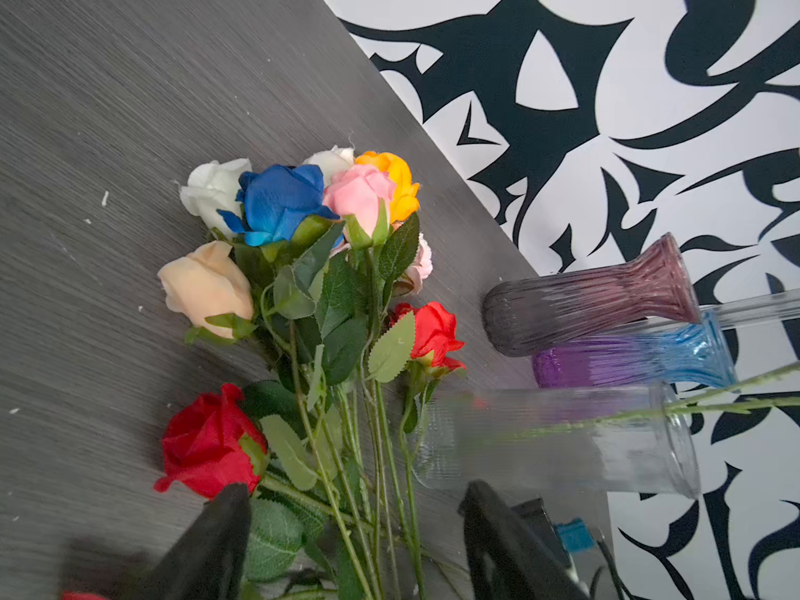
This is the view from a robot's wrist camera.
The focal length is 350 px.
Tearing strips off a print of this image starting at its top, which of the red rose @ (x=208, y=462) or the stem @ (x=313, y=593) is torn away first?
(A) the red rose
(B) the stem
(A) the red rose
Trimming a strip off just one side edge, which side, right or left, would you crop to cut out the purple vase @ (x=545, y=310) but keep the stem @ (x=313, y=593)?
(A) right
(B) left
(A) right
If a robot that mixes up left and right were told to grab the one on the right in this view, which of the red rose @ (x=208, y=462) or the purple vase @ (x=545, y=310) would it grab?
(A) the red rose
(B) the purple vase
(A) the red rose
